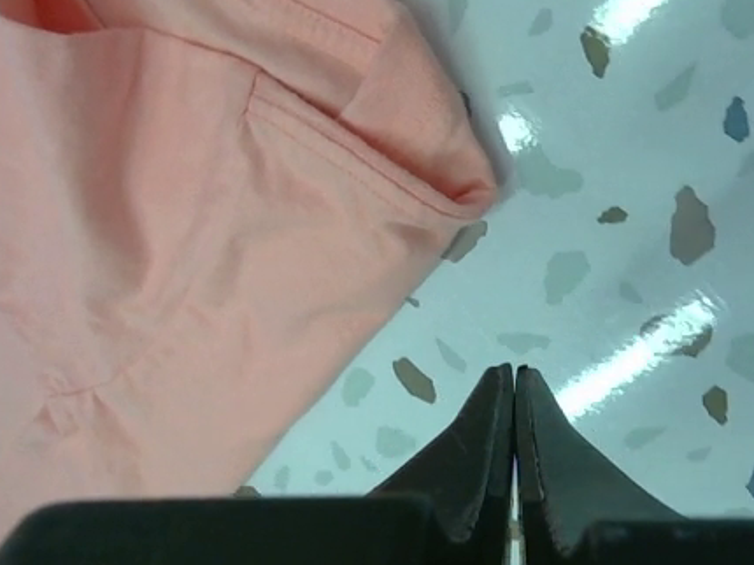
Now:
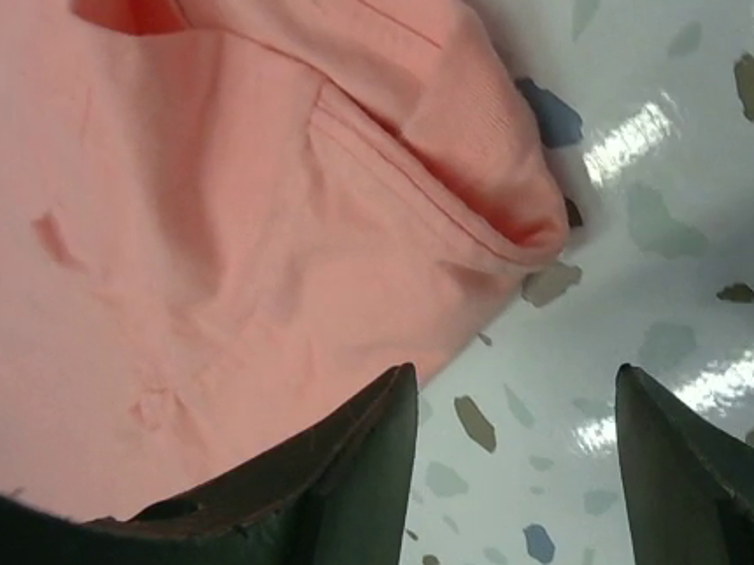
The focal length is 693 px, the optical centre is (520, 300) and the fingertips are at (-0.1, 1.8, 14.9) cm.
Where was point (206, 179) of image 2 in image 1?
[129, 173]
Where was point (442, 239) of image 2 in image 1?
[391, 203]
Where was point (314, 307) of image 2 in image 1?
[252, 284]
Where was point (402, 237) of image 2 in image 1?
[347, 207]
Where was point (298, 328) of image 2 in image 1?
[235, 307]
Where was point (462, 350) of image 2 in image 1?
[393, 315]
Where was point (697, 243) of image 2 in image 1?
[575, 181]
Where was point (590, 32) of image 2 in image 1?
[464, 26]
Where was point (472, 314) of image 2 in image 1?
[412, 271]
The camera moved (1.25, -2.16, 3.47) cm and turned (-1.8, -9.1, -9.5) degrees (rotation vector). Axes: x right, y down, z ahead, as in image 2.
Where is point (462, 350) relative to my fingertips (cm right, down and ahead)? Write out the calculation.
Match in image 1: (393, 315)
Lens distortion: small
Corrected for the turn = (393, 315) rotated by (1.8, 9.1, 9.5) degrees = (505, 281)
Parallax in y = 281 − 350 = -69 px
Pixels from centre = 281 − 300 = -19 px
Depth = (focal length × move down − pixels from centre × move ahead) / parallax = (693 × (-2.16) − (-19) × 3.47) / (-69) = (-1496.88 − (-65.93)) / (-69) = -1430.95 / (-69) = 20.7 cm
Right of the camera = (x − centre x) × depth / focal length = (462 − 520) × 20.7 / 693 = -1.7 cm
Down from the camera = (y − centre y) × depth / focal length = (350 − 300) × 20.7 / 693 = 1.5 cm
Offset = (right, down, depth) − fingertips = (-1.7, 1.5, 20.7) − (-0.1, 1.8, 14.9) = (-1.6, -0.3, 5.8) cm
Would closing now pinch that exact spot? no
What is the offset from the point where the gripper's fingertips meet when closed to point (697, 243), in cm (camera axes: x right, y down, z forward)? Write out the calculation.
Match in image 1: (575, 181)
Lens distortion: small
Corrected for the turn = (575, 181) rotated by (1.8, 9.1, 9.5) degrees = (710, 175)
Parallax in y = 175 − 243 = -68 px
Pixels from centre = 175 − 300 = -125 px
Depth = (focal length × move down − pixels from centre × move ahead) / parallax = (693 × (-2.16) − (-125) × 3.47) / (-68) = (-1496.88 − (-433.75)) / (-68) = -1063.13 / (-68) = 15.6 cm
Right of the camera = (x − centre x) × depth / focal length = (697 − 520) × 15.6 / 693 = 4.0 cm
Down from the camera = (y − centre y) × depth / focal length = (243 − 300) × 15.6 / 693 = -1.3 cm
Offset = (right, down, depth) − fingertips = (4.0, -1.3, 15.6) − (-0.1, 1.8, 14.9) = (4.1, -3.1, 0.7) cm
Would closing now pinch that exact spot? no
